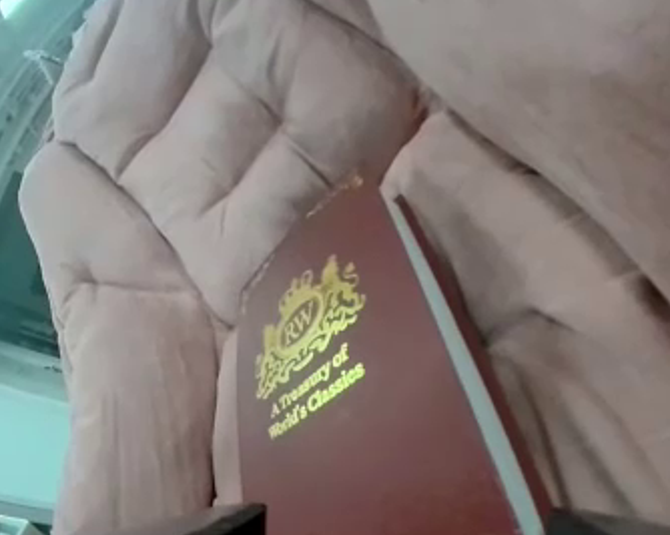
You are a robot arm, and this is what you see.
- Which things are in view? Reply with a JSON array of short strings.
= ["book", "pink cushioned fabric", "gripper tips"]
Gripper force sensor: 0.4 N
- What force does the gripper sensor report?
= 0.4 N
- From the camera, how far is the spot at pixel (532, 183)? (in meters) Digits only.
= 0.131
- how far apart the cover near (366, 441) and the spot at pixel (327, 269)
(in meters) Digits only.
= 0.105
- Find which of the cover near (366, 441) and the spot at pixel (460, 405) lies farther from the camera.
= cover near (366, 441)
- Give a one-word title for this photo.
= Classics
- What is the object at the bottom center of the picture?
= A dark red book
